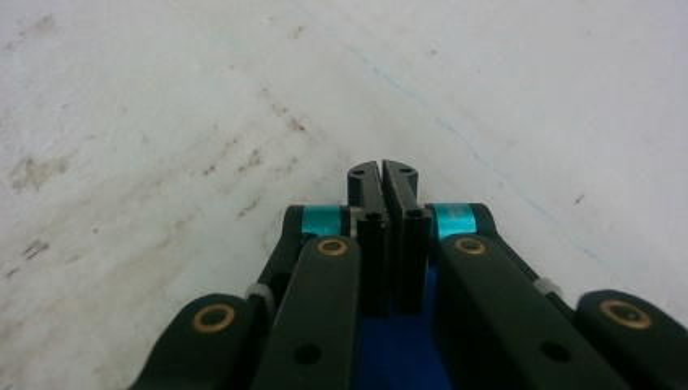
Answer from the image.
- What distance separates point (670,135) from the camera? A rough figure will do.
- roughly 12 cm
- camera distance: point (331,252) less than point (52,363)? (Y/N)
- Y
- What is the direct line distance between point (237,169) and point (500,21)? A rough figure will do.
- roughly 12 cm
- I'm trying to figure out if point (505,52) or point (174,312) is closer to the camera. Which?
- point (174,312)
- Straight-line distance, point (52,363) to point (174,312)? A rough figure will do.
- roughly 4 cm
